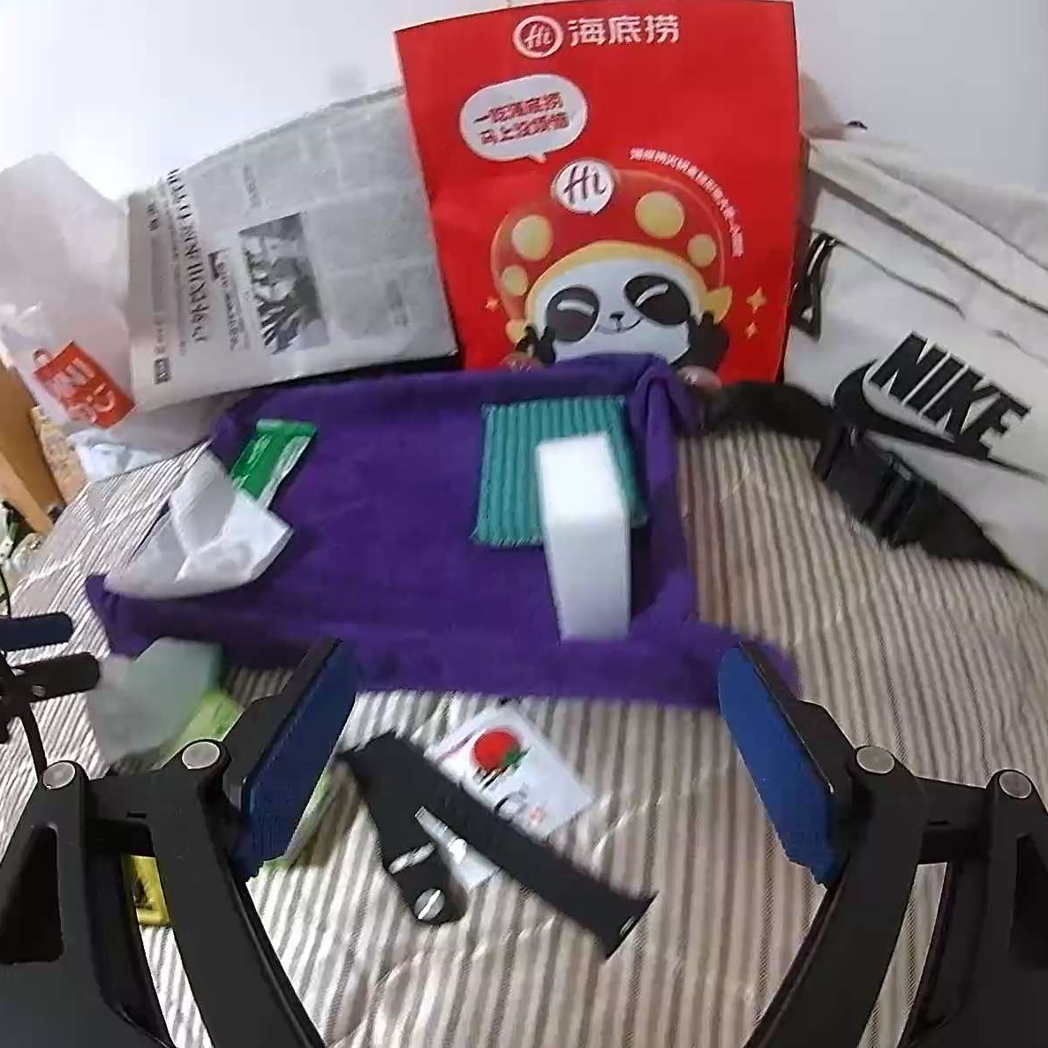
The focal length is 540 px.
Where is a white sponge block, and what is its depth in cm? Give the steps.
Pixel: (578, 484)
Endpoints: (544, 543), (628, 533)
Apparent span = sqrt((628 - 544)**2 + (543 - 533)**2) = 85 px
Real span ~ 3.1 cm
Distance = focal length * real span / apparent span = 540 * 3.1 / 85 = 19.7 cm
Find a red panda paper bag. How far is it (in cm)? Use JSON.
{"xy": [613, 153], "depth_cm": 26.4}
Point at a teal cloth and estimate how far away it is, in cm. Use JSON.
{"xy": [509, 516], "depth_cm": 29.0}
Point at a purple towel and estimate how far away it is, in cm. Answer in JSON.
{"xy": [382, 568], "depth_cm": 29.4}
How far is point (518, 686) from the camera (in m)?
0.23
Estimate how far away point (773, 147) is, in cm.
23.7
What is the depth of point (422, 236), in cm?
32.0
